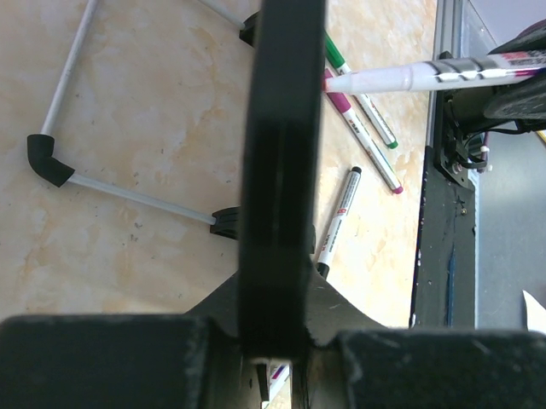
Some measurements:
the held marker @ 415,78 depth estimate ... 0.123 metres
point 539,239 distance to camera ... 0.637 metres
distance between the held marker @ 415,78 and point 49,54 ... 0.177 metres
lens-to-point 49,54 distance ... 0.187 metres
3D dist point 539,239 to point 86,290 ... 0.725 metres
